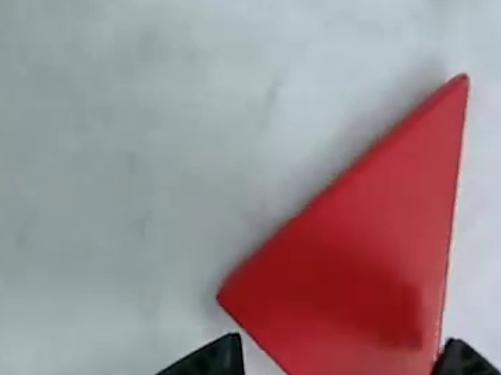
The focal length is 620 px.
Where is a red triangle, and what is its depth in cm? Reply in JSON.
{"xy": [358, 278], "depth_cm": 14.1}
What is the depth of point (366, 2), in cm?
13.1
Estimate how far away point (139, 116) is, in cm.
13.7
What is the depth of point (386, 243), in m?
0.14
